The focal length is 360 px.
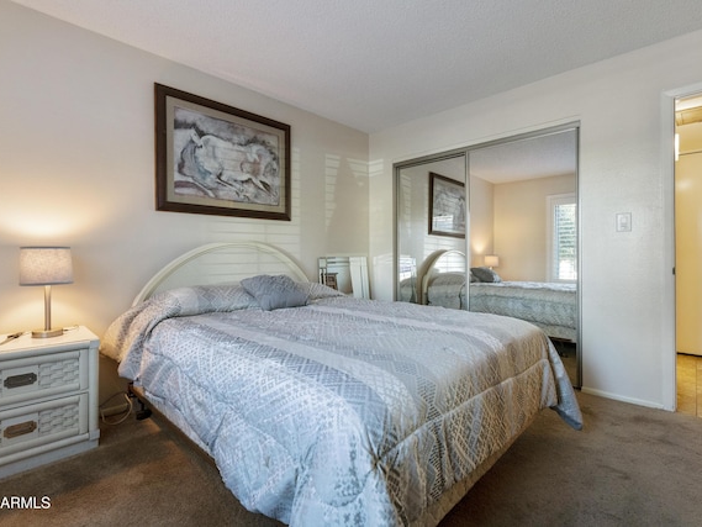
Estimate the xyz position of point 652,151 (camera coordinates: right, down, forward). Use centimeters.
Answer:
(211, -79, 246)

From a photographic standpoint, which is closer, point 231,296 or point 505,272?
point 231,296

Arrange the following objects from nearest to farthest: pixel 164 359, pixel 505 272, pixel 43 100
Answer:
1. pixel 164 359
2. pixel 43 100
3. pixel 505 272

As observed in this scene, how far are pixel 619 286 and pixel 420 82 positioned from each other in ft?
7.43

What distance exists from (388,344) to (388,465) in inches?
23.0

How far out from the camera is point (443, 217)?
12.2 feet

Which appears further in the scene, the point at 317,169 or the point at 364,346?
the point at 317,169

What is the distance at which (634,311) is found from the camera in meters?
2.57

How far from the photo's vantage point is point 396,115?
12.3 feet

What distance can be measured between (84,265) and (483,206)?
10.8 feet

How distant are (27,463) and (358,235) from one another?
3.22m

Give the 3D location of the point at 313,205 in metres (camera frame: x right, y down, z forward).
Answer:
(-0.38, -0.60, 3.69)

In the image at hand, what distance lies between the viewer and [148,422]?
2.31 metres

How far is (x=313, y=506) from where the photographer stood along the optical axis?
0.92m

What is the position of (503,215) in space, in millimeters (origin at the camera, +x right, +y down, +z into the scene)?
(1461, -460, 3379)

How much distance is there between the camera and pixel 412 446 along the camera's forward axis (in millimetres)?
1010

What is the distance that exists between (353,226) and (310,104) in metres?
1.36

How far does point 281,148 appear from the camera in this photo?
339cm

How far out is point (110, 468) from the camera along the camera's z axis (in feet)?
5.95

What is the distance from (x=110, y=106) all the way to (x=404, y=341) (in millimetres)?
2510

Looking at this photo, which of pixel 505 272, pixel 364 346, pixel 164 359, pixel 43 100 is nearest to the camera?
pixel 364 346

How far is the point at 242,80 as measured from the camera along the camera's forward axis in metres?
3.05
